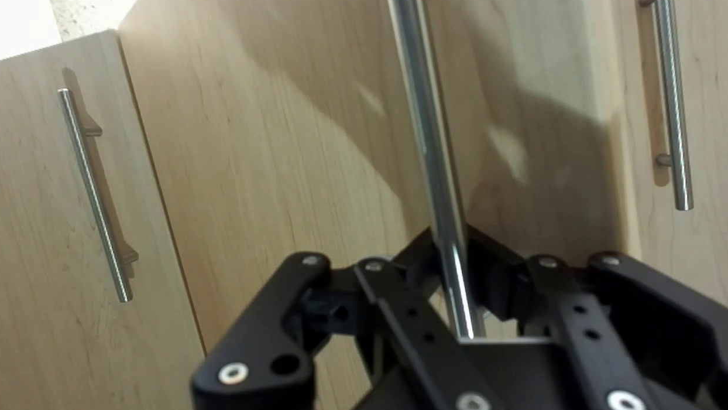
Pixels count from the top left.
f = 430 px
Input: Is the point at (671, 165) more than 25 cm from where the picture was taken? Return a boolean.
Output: true
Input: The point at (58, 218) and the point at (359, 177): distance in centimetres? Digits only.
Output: 31.3
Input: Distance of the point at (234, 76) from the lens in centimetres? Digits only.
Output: 39.1
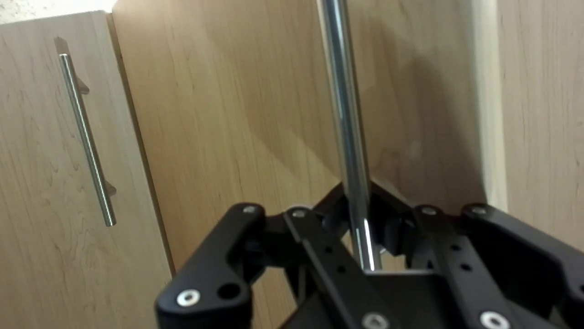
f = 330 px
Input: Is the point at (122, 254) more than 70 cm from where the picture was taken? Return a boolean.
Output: false
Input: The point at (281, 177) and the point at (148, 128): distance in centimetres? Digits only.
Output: 18.0
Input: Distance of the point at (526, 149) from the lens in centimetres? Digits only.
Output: 47.4
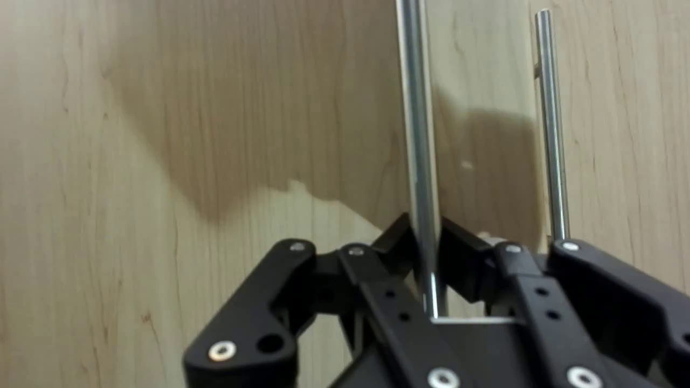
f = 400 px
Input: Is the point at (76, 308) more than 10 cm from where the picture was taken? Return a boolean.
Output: true
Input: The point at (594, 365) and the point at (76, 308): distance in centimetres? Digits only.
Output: 33.2
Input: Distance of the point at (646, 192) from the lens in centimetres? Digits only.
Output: 30.0
